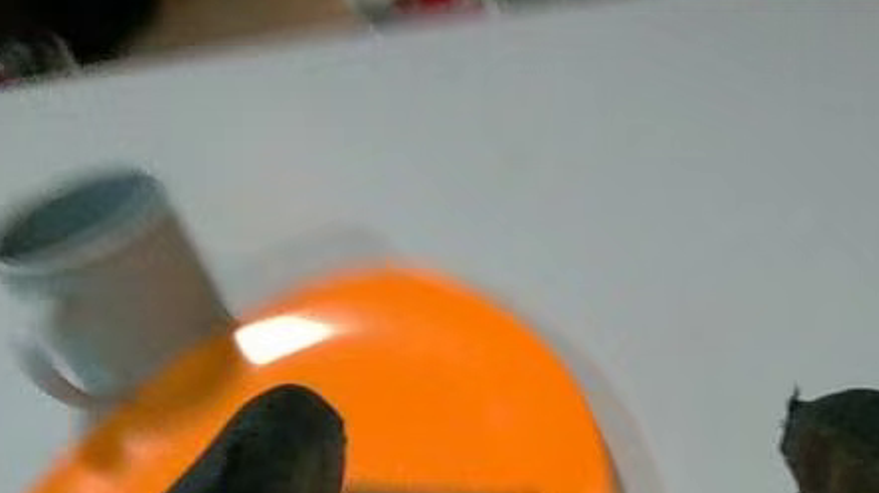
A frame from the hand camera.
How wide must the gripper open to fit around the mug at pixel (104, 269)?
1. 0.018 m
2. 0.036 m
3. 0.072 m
3. 0.072 m
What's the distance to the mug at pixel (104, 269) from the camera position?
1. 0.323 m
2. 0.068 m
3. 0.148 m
1. 0.323 m
